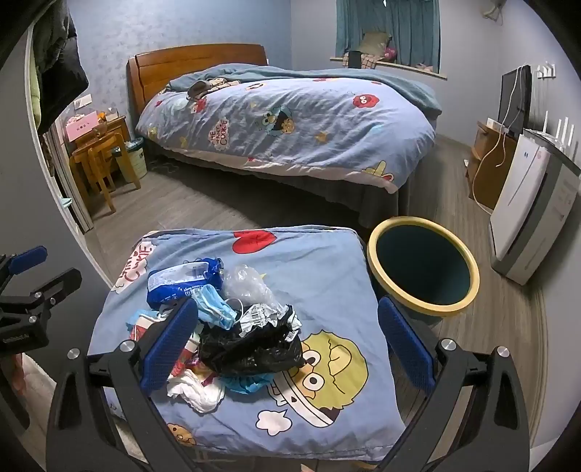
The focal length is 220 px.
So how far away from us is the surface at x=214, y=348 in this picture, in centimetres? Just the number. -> 23.0
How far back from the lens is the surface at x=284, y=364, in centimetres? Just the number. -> 23.7
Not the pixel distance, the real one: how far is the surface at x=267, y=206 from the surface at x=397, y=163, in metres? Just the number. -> 0.650
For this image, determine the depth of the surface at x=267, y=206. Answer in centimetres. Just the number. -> 99.0
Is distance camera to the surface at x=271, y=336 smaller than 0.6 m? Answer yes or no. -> Yes
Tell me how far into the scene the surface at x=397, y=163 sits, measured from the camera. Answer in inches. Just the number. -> 17.1
